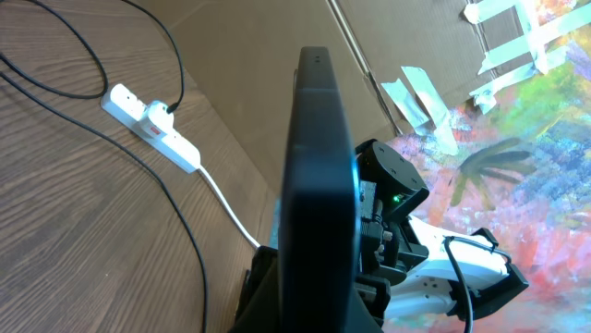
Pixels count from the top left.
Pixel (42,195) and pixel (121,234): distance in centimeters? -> 10.3 centimetres.
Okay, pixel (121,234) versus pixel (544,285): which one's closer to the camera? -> Pixel (121,234).
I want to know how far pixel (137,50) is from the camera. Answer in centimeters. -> 66.5 centimetres.
